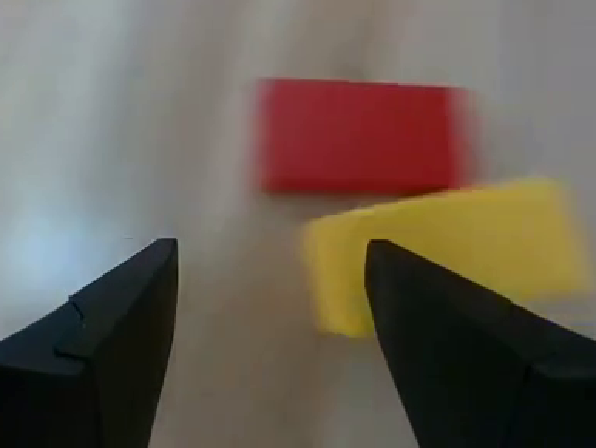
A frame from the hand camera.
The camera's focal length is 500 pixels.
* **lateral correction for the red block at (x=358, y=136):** 25 mm to the right
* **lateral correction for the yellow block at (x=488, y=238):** 52 mm to the right
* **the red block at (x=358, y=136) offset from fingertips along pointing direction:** 37 mm
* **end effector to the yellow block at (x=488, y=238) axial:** 12 mm
